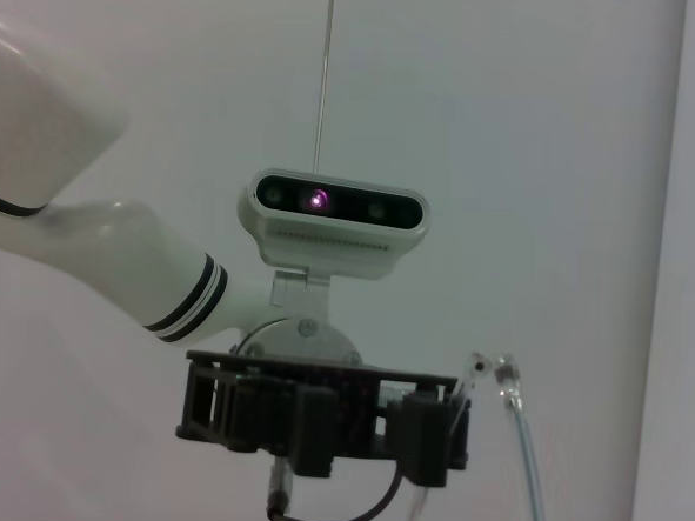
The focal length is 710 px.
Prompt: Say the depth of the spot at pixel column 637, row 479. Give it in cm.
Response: 76.9 cm, roughly.

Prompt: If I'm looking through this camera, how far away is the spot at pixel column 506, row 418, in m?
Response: Depth: 0.760 m.

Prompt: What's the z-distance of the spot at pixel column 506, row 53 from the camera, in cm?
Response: The depth is 74.2 cm.

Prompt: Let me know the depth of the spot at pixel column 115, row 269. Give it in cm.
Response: I'd estimate 40.5 cm.

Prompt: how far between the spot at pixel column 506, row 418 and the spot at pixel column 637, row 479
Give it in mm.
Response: About 158 mm apart.

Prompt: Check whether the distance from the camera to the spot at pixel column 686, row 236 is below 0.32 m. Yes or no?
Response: no

